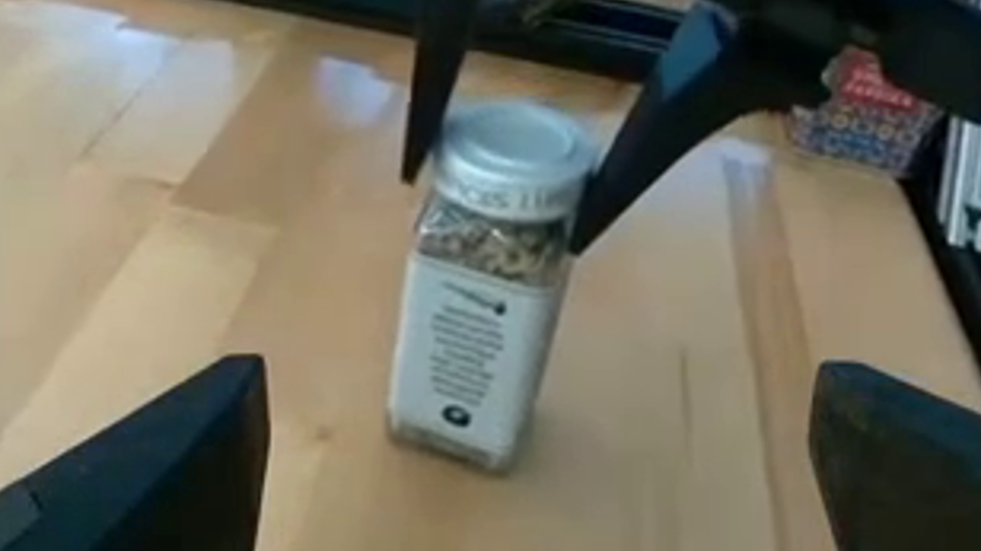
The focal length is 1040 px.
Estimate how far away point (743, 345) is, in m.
0.397
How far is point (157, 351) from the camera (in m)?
0.349
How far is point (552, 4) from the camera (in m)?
0.561
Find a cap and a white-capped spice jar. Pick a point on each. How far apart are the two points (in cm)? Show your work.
Cap: at (514, 141), depth ≈ 27.1 cm
White-capped spice jar: at (485, 278), depth ≈ 27.5 cm
Offset across the image ≈ 3.7 cm
Depth offset = 27.5 - 27.1 = 0.4 cm
Straight-line distance = sqrt(offset across the image^2 + depth offset^2) = sqrt(3.7^2 + 0.4^2) = 3.7 cm
